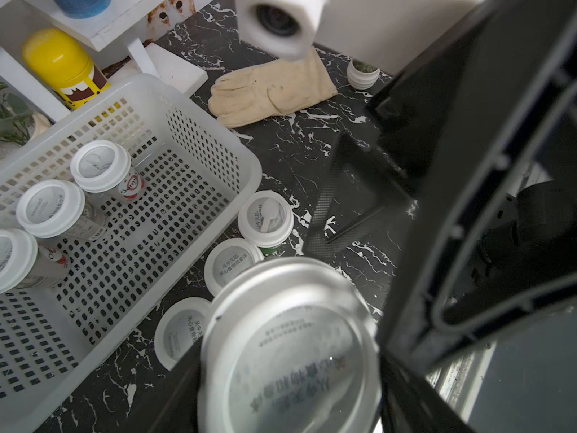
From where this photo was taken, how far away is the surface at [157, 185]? I'd say 40.3 cm.
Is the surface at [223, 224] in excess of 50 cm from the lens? no
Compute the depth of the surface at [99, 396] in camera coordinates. Its depth is about 31.1 cm.
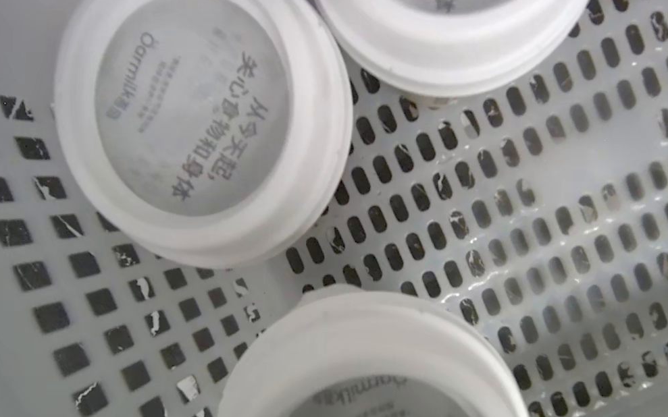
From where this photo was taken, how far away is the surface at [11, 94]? I'd say 12.4 cm.
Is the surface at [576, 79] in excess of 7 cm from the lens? yes
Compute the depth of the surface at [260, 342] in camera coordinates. Its depth is about 9.1 cm.
